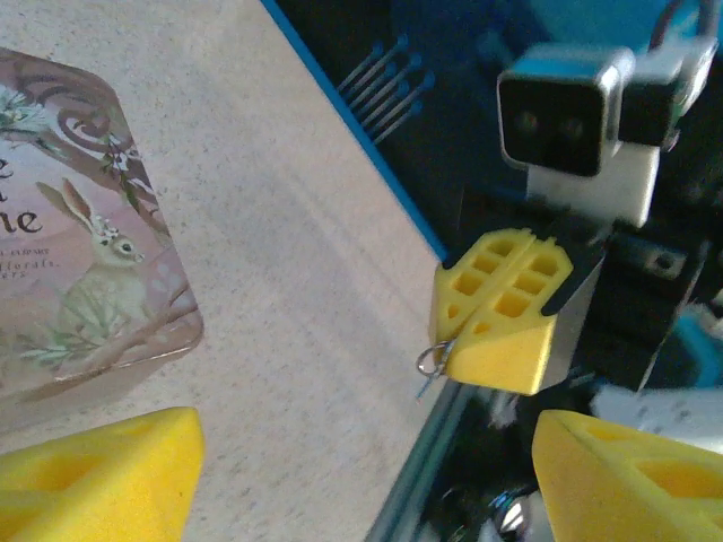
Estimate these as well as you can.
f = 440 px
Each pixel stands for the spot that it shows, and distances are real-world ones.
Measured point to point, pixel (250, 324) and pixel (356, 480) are 157 millimeters apart.
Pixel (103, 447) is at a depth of 72 millimeters.
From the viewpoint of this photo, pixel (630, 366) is 184 millimeters away.
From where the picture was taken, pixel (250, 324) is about 363 millimeters away.
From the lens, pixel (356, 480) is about 365 millimeters away.
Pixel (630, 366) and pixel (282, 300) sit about 288 millimeters from each other.
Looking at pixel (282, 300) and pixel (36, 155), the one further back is pixel (282, 300).
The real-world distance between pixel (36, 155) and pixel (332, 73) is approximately 622 millimeters.
